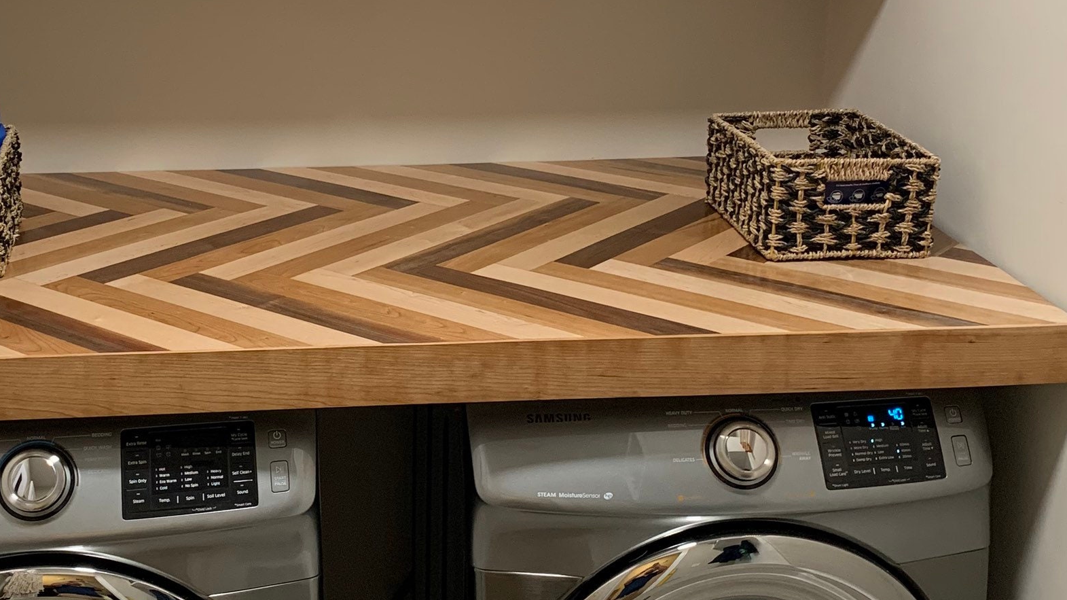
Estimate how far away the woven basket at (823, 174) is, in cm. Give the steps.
Endpoints: (706, 183), (936, 183)
True size ≈ 31.0 cm
Apparent size = 936 - 706 = 230 px
Focal length ≈ 1410 px
Depth = focal length * true size / apparent size = 1410 * 31.0 / 230 = 190.0 cm
